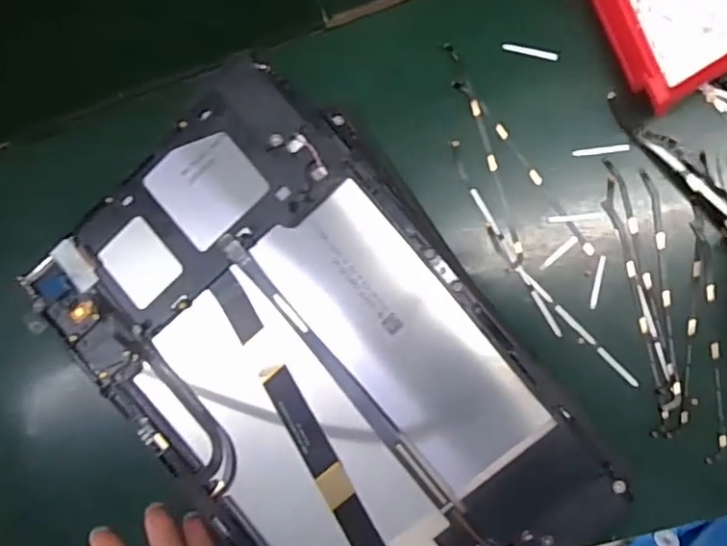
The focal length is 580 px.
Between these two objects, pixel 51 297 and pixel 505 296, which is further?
pixel 505 296

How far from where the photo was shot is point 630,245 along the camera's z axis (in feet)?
1.093

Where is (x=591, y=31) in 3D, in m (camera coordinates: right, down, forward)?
(0.134, -0.139, 0.340)

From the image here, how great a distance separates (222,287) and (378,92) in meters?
0.167

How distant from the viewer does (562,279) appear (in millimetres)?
342

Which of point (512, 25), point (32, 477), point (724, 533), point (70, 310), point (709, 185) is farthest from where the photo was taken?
point (32, 477)

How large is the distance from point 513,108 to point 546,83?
24 millimetres

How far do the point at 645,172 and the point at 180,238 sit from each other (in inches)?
10.25

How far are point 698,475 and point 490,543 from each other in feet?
0.583

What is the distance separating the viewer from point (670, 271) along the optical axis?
12.92 inches

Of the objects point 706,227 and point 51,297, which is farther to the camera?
point 706,227

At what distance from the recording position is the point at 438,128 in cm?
35.4

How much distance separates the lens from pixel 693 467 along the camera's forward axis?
0.322 metres

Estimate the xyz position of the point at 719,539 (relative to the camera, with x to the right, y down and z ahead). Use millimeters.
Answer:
(292, 218, 434)

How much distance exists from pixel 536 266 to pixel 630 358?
0.260ft

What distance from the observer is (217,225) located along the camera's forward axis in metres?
0.253

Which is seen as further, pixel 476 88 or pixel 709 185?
pixel 476 88

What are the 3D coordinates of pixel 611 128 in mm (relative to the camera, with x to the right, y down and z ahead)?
(147, -84, 338)

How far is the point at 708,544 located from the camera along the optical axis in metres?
0.425

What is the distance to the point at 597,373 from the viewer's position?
336mm

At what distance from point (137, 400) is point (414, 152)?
0.674ft

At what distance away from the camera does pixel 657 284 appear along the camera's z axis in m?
0.329

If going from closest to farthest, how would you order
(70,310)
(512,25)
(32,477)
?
(70,310)
(512,25)
(32,477)
